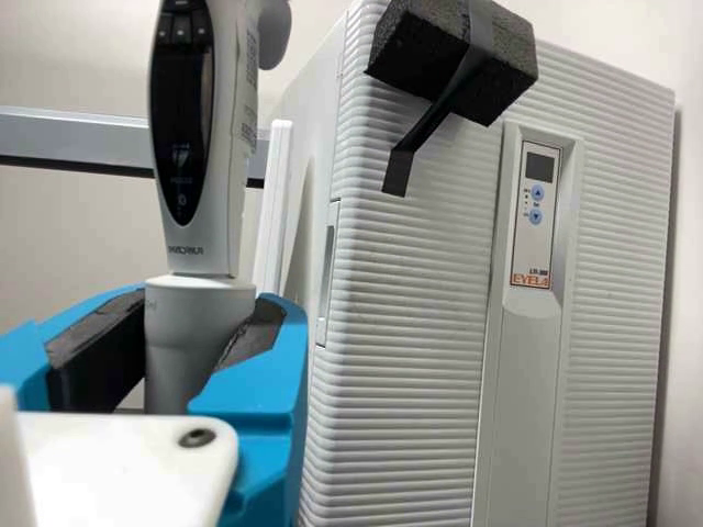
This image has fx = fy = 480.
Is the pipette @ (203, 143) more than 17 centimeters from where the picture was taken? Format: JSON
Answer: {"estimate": false}
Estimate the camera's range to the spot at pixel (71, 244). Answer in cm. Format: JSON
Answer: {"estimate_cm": 106.1}
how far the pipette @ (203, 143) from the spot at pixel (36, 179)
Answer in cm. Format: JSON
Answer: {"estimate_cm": 115.8}
